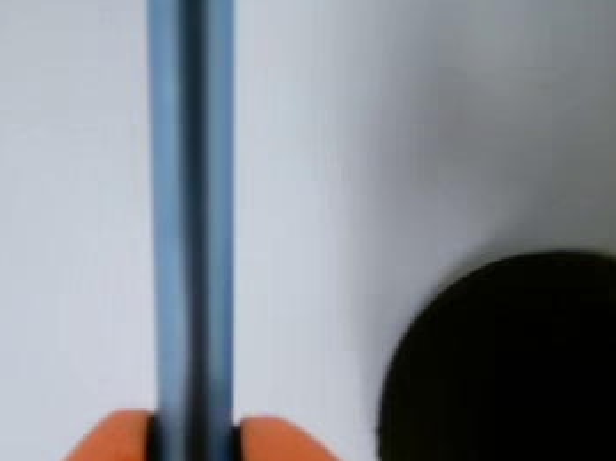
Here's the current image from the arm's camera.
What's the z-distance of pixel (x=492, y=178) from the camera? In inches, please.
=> Measured from the camera, pixel (x=492, y=178) is 6.3 inches away.
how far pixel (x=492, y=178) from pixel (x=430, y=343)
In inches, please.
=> The vector from pixel (x=492, y=178) to pixel (x=430, y=343) has a length of 1.7 inches.
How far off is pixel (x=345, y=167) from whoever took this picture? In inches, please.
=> The distance from the camera to pixel (x=345, y=167) is 5.9 inches.
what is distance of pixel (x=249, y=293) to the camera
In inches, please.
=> Pixel (x=249, y=293) is at a depth of 5.8 inches.
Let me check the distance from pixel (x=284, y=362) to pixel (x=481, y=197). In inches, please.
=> The distance of pixel (x=284, y=362) from pixel (x=481, y=197) is about 2.5 inches.
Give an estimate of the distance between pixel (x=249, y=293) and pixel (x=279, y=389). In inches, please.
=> Pixel (x=249, y=293) and pixel (x=279, y=389) are 1.1 inches apart.
